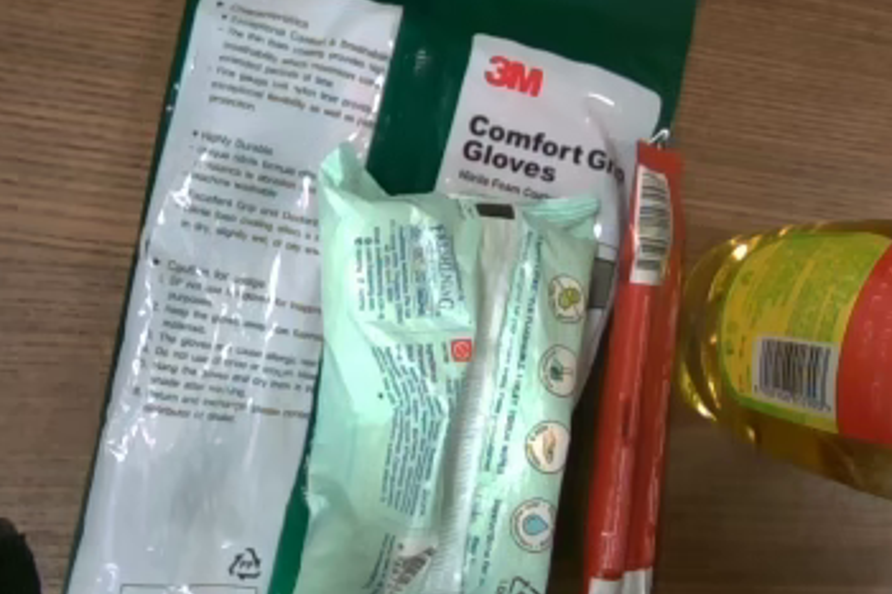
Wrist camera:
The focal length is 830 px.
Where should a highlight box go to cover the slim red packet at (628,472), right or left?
right

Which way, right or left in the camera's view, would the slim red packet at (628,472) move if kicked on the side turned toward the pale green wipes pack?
right

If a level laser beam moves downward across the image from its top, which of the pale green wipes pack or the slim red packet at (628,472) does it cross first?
the pale green wipes pack

